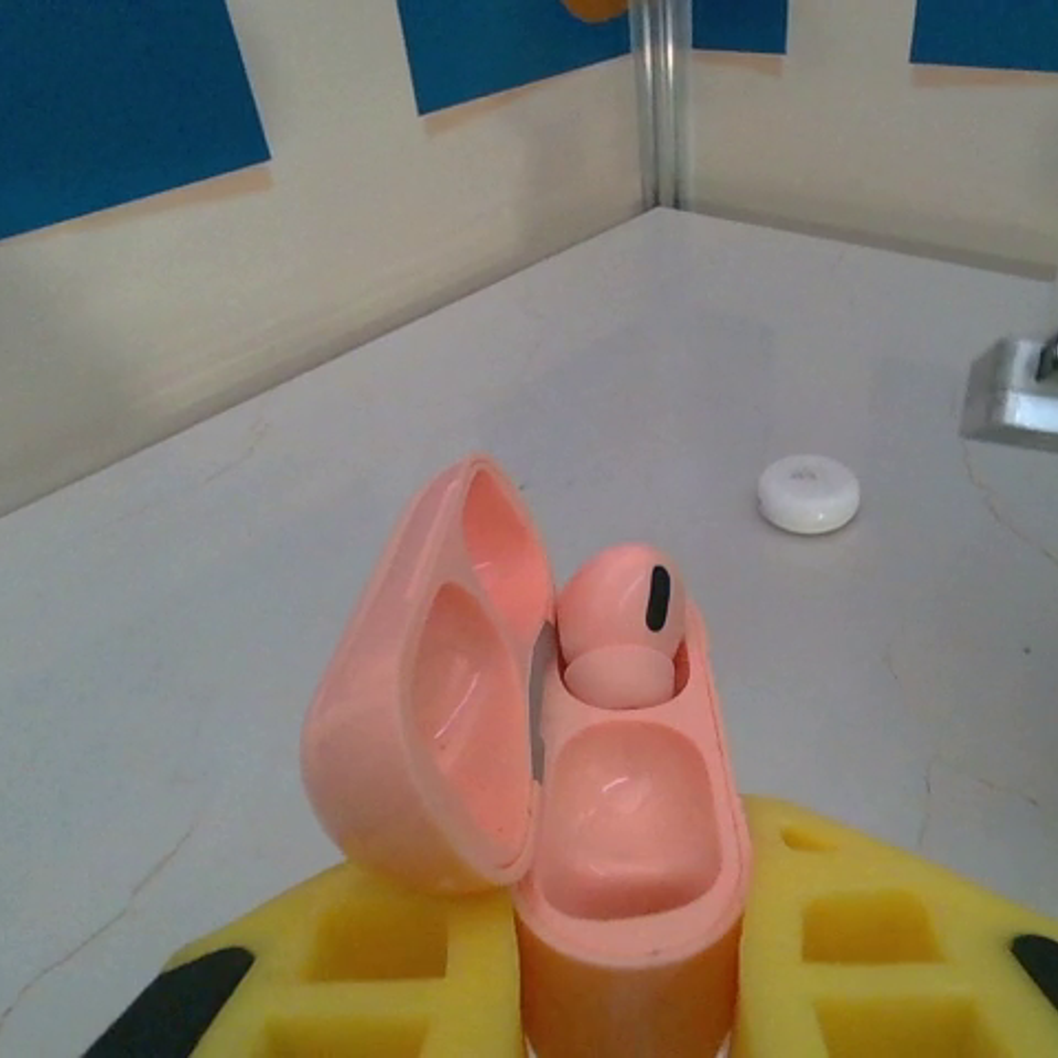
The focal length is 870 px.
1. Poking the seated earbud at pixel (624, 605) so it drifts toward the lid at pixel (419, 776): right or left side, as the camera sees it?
right
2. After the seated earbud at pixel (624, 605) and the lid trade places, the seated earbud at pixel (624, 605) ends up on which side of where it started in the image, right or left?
left
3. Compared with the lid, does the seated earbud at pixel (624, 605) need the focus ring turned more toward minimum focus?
no
